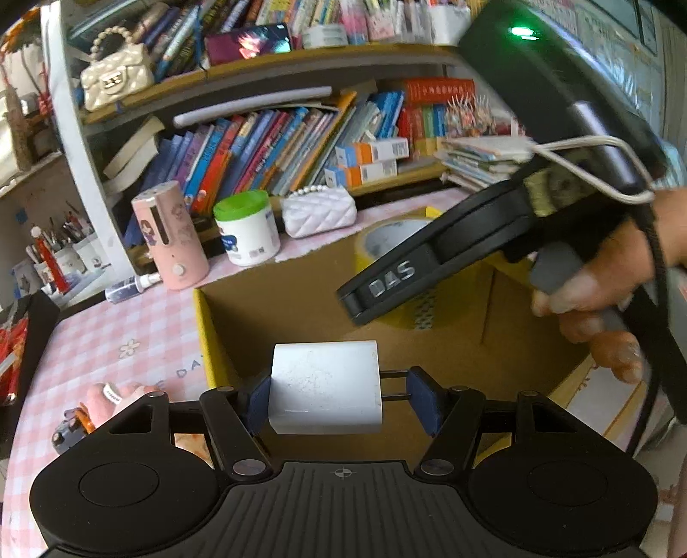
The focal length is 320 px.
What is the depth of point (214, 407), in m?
0.086
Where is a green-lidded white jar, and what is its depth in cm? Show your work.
Pixel: (248, 227)
Edges: (221, 236), (275, 220)
Span in pixels = √((275 - 221)² + (236 - 220)²) = 56 px
True span ≈ 9.0 cm
Depth = focal length · true span / span in pixels = 320 · 9.0 / 56 = 51.4 cm
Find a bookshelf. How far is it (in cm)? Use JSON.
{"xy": [266, 137], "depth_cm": 57.3}
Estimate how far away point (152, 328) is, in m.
0.417
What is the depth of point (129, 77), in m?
0.342
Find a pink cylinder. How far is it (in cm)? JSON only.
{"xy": [172, 240], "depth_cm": 44.0}
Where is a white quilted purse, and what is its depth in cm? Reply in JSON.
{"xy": [320, 211], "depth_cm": 53.5}
